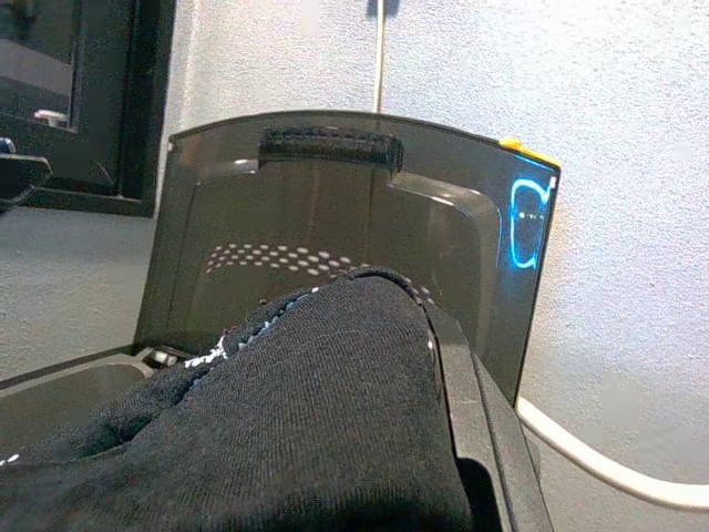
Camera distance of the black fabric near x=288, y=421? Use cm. 6.5 centimeters.
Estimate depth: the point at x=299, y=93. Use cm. 65.3 centimeters.
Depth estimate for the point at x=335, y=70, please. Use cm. 63.3 centimeters.
